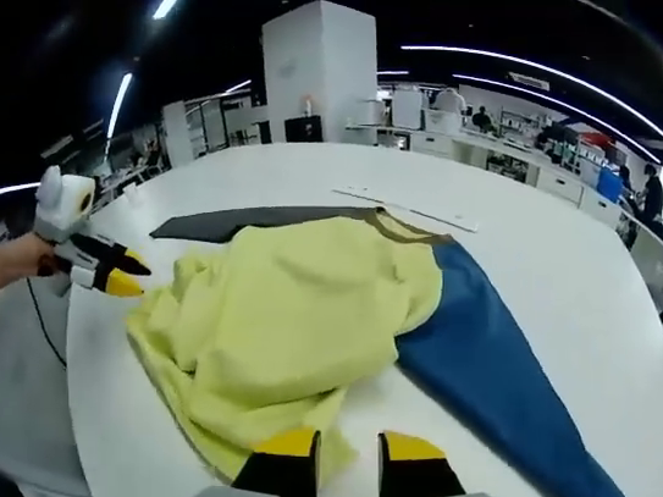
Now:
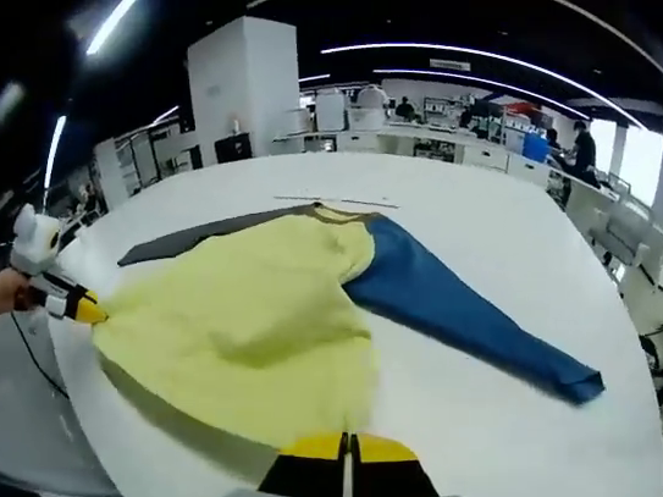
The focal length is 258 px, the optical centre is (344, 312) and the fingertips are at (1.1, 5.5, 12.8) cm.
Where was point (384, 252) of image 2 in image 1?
[453, 295]
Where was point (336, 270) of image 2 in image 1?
[391, 306]
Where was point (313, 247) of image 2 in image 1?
[367, 267]
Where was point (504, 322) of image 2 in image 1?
[562, 424]
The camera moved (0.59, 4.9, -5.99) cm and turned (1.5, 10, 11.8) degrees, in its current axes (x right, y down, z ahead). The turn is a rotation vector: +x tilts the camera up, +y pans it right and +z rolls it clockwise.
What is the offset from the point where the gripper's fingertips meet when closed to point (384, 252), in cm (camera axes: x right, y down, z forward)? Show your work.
Same point in image 1: (453, 295)
Lens distortion: small
Without the rotation = (453, 295) rotated by (-1.5, -10, -11.8) degrees = (399, 286)
Shift in y = 286 - 252 = 34 px
Pixels from centre = 286 - 312 = -26 px
Depth = (focal length * move down - pixels from centre * move ahead) / shift = (258 * 4.9 - (-26) * (-5.99)) / 34 = (1264.2 - 155.74) / 34 = 1108.46 / 34 = 32.6 cm
Right of the camera ~ 5.1 cm
Down from the camera ~ -7.7 cm
Offset = (right, down, depth) - fingertips = (5.1, -7.7, 32.6) - (1.1, 5.5, 12.8) = (4.0, -13.2, 19.8) cm
Between the fingers? no
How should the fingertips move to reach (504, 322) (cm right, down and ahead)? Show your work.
Same point in image 1: (562, 424)
Lens distortion: too large to triangulate
Depth ~ 22.4 cm
Right of the camera ~ 16.1 cm
Down from the camera ~ 1.1 cm
Offset = (right, down, depth) - fingertips = (16.1, 1.1, 22.4) - (1.1, 5.5, 12.8) = (15.0, -4.4, 9.6) cm
Between the fingers? no
